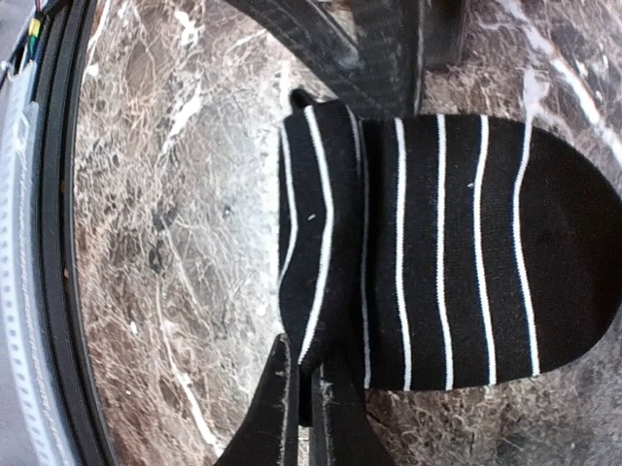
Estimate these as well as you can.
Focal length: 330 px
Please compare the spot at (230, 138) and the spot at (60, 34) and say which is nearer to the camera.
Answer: That would be the spot at (230, 138).
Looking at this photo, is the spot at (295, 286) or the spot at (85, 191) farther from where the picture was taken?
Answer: The spot at (85, 191) sits farther back.
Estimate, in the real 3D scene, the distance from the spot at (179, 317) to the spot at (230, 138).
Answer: I'd say 6.9 centimetres.
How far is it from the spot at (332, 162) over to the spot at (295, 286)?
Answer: Roughly 3.1 centimetres.
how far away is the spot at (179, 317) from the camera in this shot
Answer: The camera is 11.7 centimetres from the spot at (179, 317).
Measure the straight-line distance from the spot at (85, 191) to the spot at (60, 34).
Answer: Estimated: 15.7 centimetres.
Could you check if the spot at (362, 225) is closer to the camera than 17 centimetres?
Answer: Yes.
